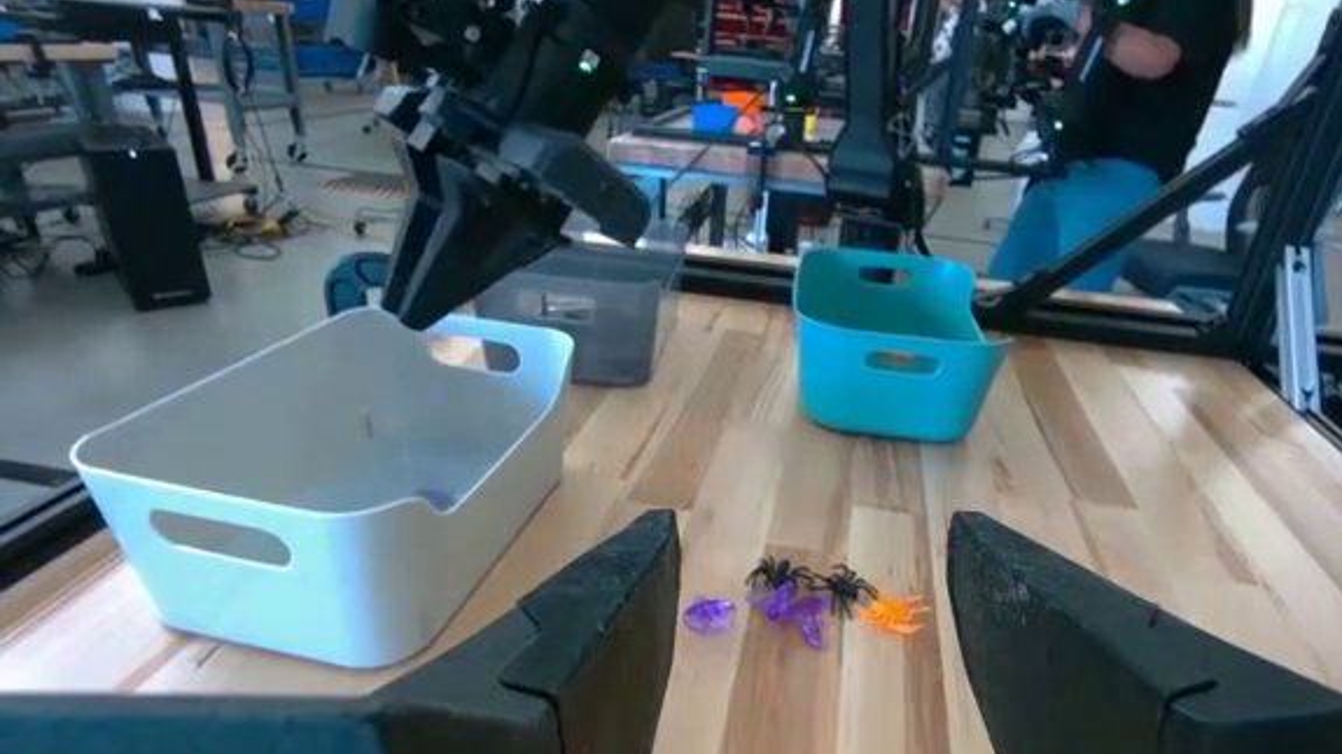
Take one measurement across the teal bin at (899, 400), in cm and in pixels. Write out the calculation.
Real size ≈ 12.8 cm
Edges: (798, 333), (1002, 359)
Size in the image = sqrt((1002 - 798)^2 + (359 - 333)^2) = 206 px
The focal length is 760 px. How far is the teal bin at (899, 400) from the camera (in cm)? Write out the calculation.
Depth = focal length * real size / size in the image = 760 * 12.8 / 206 = 47.2 cm
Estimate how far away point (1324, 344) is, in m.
0.714
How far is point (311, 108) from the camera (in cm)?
542.5
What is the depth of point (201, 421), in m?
0.335
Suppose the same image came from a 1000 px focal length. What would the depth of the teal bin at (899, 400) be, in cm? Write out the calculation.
Depth = focal length * real size / size in the image = 1000 * 12.8 / 206 = 62.1 cm
